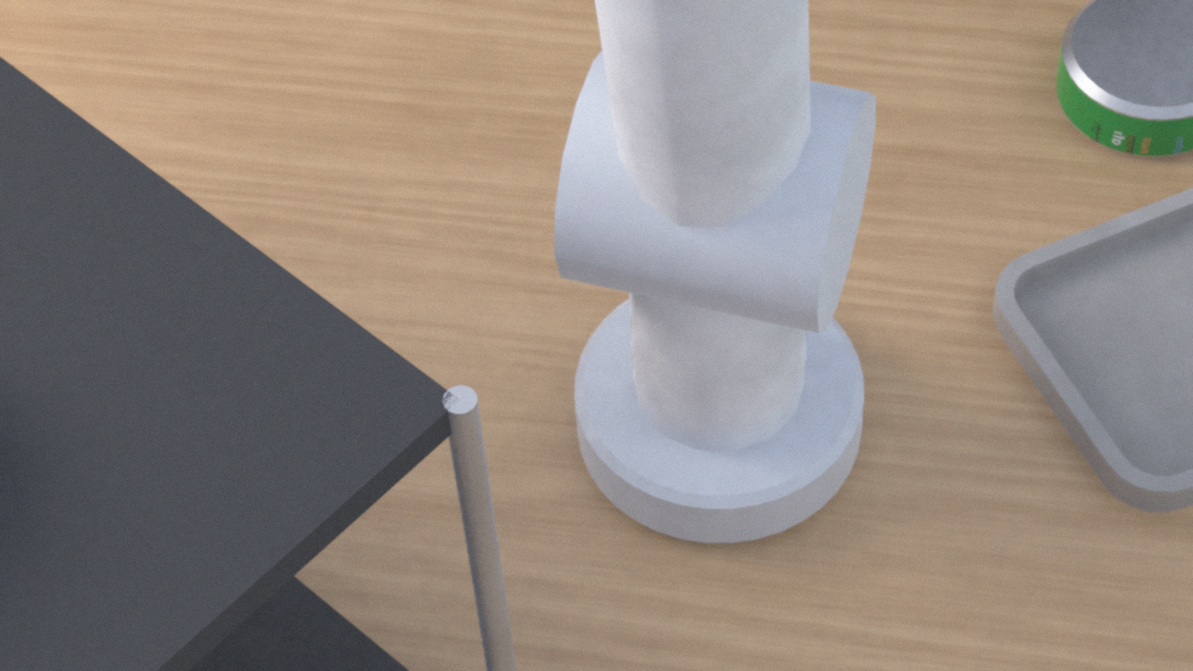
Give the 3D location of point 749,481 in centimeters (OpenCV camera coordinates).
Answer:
(6.3, 6.1, 101.9)

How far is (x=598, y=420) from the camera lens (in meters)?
1.041

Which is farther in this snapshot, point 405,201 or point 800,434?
point 405,201

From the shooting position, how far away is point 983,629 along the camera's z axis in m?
1.013

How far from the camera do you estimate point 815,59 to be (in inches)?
47.46

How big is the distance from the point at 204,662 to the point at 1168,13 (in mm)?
543

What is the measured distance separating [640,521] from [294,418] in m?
0.300

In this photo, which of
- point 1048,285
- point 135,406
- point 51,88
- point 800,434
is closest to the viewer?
point 135,406

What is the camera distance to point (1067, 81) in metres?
1.157

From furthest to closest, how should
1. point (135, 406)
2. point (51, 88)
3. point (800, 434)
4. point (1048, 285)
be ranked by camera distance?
point (51, 88) → point (1048, 285) → point (800, 434) → point (135, 406)

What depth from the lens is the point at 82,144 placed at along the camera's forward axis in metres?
0.844

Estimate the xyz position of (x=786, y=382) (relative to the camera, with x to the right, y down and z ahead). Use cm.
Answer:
(7.8, 1.9, 101.2)

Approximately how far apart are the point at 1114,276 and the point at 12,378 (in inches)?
21.10

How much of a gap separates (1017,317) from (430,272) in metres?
0.268

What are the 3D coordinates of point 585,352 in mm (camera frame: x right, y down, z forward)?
(-5, 7, 1065)

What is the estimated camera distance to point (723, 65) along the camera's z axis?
2.660ft

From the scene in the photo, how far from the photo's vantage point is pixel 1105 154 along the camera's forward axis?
3.810 feet

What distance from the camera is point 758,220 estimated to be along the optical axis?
0.897 metres

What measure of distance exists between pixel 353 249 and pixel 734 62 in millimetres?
375

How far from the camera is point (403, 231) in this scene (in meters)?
1.152

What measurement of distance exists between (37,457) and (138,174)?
0.116 meters
